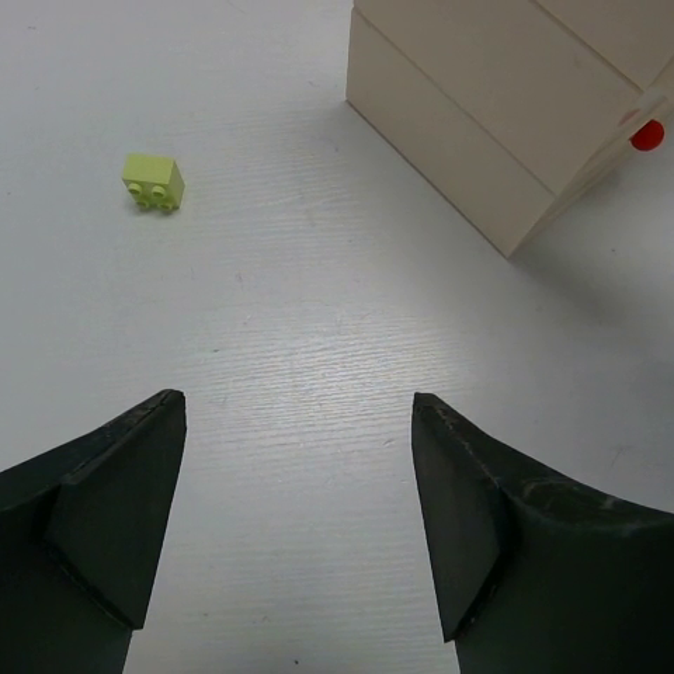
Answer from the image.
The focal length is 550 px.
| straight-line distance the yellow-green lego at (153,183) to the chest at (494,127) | 21.0 cm |
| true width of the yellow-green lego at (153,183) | 4.0 cm |
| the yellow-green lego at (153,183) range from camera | 35.5 cm |
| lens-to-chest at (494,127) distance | 29.4 cm |
